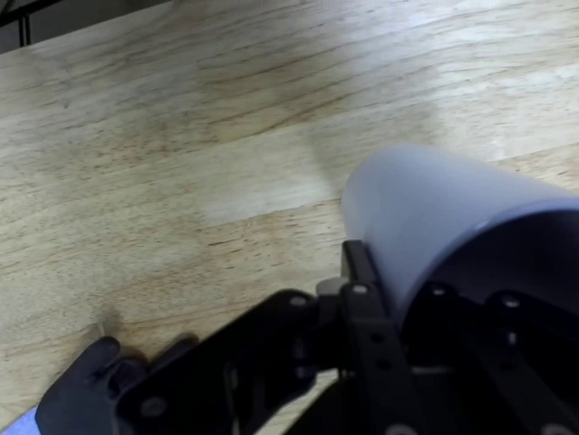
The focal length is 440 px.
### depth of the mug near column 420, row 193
145 mm.

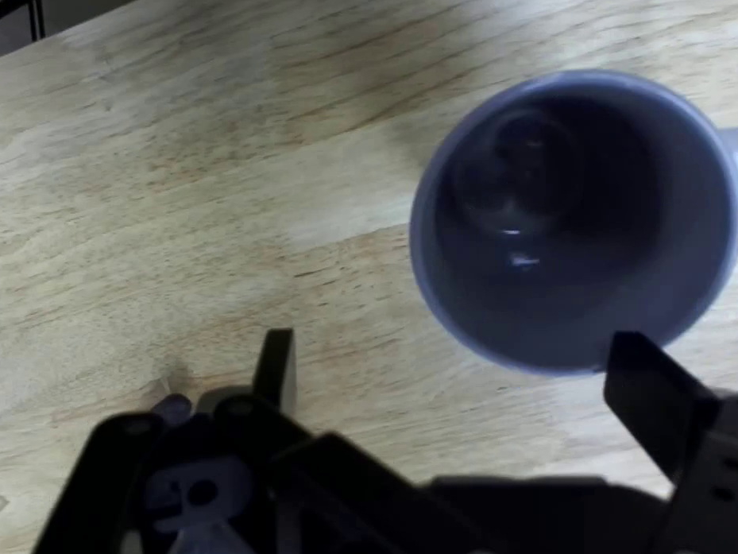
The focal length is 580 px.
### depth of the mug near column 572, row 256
236 mm.

